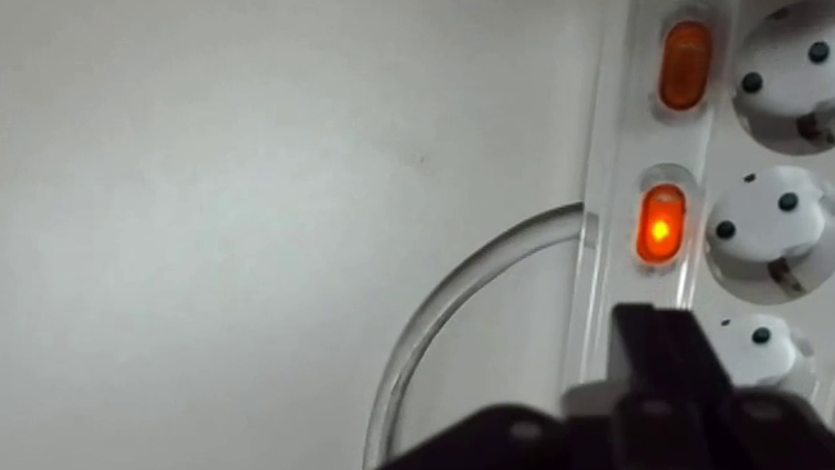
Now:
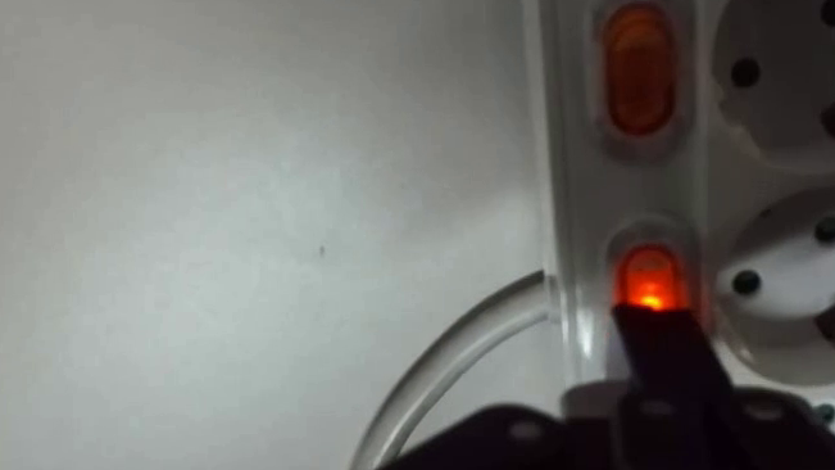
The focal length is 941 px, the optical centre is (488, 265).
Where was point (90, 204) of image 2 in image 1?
[258, 94]
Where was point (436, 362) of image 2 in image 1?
[485, 259]
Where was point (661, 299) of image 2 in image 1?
[669, 228]
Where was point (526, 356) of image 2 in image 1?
[555, 264]
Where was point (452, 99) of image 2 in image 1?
[538, 65]
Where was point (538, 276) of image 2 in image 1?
[577, 207]
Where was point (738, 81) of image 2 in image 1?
[746, 86]
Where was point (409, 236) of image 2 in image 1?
[485, 161]
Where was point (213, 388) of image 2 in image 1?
[314, 250]
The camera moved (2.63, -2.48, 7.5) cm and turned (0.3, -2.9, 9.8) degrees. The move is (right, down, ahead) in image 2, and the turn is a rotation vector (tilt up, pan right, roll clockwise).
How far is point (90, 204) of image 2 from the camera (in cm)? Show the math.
Same point in image 1: (258, 94)
Lens distortion: small
Corrected for the turn = (258, 94) rotated by (-0.3, 2.9, -9.8) degrees = (283, 138)
Shift in x = 283 - 90 = 193 px
Pixels from centre = 283 - 488 = -205 px
Depth = (focal length × move right - pixels from centre × move ahead) / shift = (941 × 2.63 - (-205) × 7.5) / 193 = (2474.83 - (-1537.5)) / 193 = 4012.33 / 193 = 20.8 cm
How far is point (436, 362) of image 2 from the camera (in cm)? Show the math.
Same point in image 1: (485, 259)
Lens distortion: small
Corrected for the turn = (485, 259) rotated by (-0.3, 2.9, -9.8) degrees = (532, 260)
Shift in y = 260 - 362 = -102 px
Pixels from centre = 260 - 265 = -5 px
Depth = (focal length × move down - pixels from centre × move ahead) / shift = (941 × (-2.48) - (-5) × 7.5) / (-102) = (-2333.68 - (-37.5)) / (-102) = -2296.18 / (-102) = 22.5 cm
